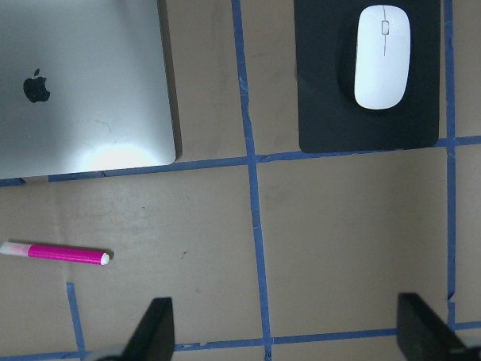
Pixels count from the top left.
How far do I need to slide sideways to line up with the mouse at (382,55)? Around 125mm right.
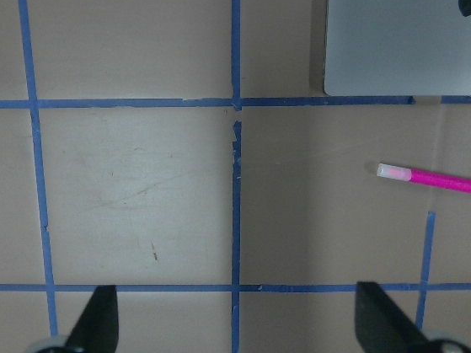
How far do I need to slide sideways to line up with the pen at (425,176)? Around 250mm right.
